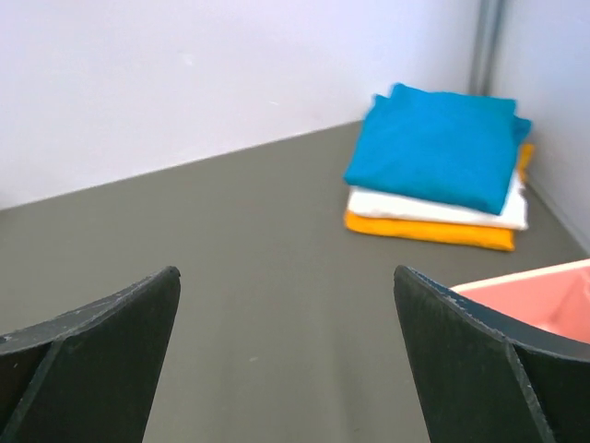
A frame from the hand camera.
Relative to my fingertips, how far to the side is the pink tray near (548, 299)?
=> 21.4 cm to the right
In the direction the gripper is pointing, how far off is the pink tray?
=> 6.2 cm
